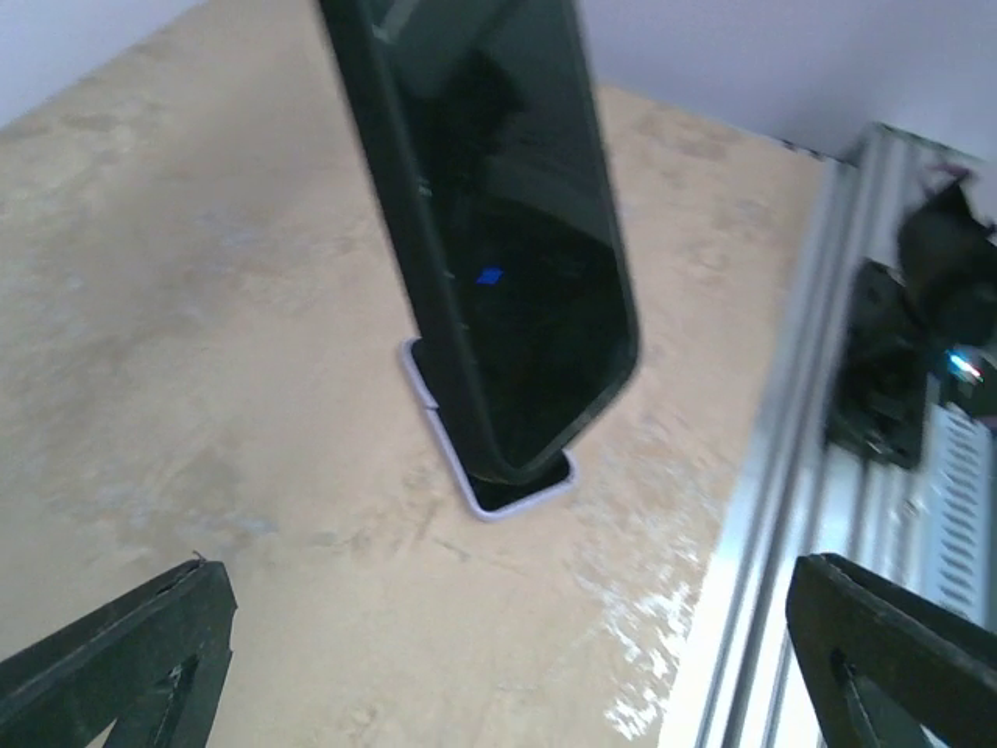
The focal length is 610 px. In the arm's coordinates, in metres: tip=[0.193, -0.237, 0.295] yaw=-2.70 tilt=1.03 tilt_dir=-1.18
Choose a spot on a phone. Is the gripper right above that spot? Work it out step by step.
Phone: pixel (469, 92)
Spot straight below the gripper: (469, 722)
Error right in the picture: about -0.009 m
Error up in the picture: about 0.085 m
Picture right, in the arm's axes = (cos(yaw), sin(yaw)) = (cos(-2.70), sin(-2.70)) = (-0.904, -0.427)
Picture up, in the arm's axes = (-sin(yaw), cos(yaw)) = (0.427, -0.904)
Move = error right * picture right + error up * picture up = -0.009 * (-0.904, -0.427) + 0.085 * (0.427, -0.904) = (0.044, -0.073) m
Target = tip + move = (0.193, -0.237) + (0.044, -0.073) = (0.237, -0.310) m
Distance to move = sqrt(0.044^2 + (-0.073)^2) = 0.085 m
Lined up (within 0.02 m)? 0.085 >= 0.02, so no
